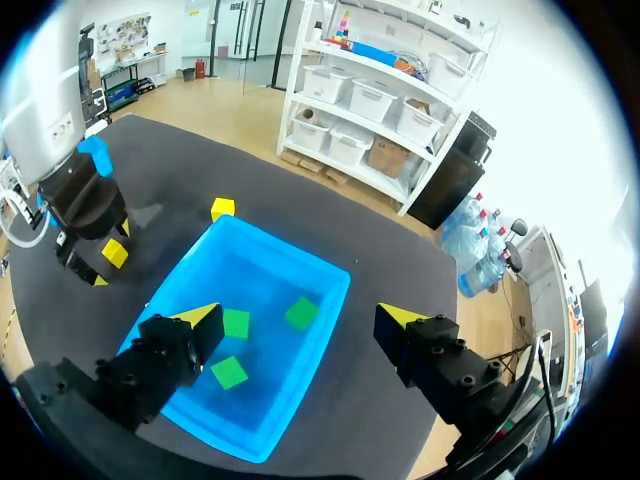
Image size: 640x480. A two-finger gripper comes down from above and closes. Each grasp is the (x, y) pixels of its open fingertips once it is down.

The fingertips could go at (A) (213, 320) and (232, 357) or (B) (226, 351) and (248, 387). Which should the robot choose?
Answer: B

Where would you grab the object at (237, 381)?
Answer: [[213, 381], [251, 362]]

